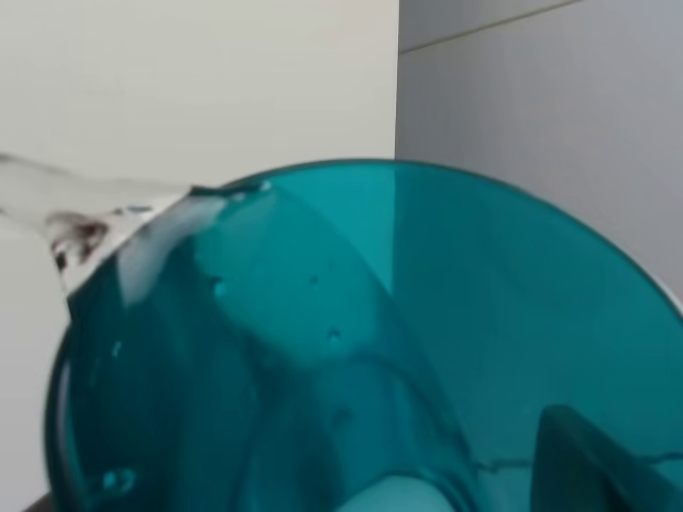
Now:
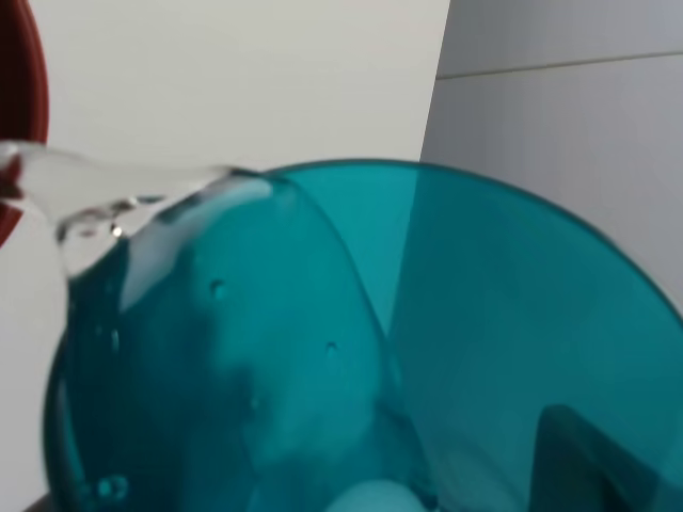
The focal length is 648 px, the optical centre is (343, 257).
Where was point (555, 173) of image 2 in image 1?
[534, 125]
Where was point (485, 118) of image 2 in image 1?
[457, 84]
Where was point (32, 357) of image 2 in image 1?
[33, 376]
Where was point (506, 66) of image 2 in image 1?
[470, 29]
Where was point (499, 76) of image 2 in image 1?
[465, 39]
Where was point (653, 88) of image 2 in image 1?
[617, 24]
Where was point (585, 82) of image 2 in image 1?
[549, 31]
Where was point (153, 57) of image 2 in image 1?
[102, 77]
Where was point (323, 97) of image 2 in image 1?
[282, 89]
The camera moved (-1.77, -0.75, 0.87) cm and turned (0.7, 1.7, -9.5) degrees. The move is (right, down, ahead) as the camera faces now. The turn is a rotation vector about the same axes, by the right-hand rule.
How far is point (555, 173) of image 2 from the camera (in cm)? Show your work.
Match in image 1: (534, 125)
Lens distortion: small
With the camera's turn undone = (534, 125) rotated by (-0.7, -1.7, 9.5) degrees = (531, 166)
Disparity in x = 531 - 555 = -24 px
Pixels from centre = 531 - 343 = 188 px
Depth = (focal length * move right - pixels from centre * move ahead) / disparity = (648 * (-1.77) - 188 * 0.87) / (-24) = (-1146.96 - 163.56) / (-24) = -1310.52 / (-24) = 54.6 cm
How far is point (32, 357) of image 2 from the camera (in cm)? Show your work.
Match in image 1: (33, 376)
Lens distortion: small
With the camera's turn undone = (33, 376) rotated by (-0.7, -1.7, 9.5) degrees = (-8, 331)
Disparity in x = -8 - 32 = -40 px
Pixels from centre = -8 - 343 = -351 px
Depth = (focal length * move right - pixels from centre * move ahead) / disparity = (648 * (-1.77) - (-351) * 0.87) / (-40) = (-1146.96 - (-305.37)) / (-40) = -841.59 / (-40) = 21.0 cm
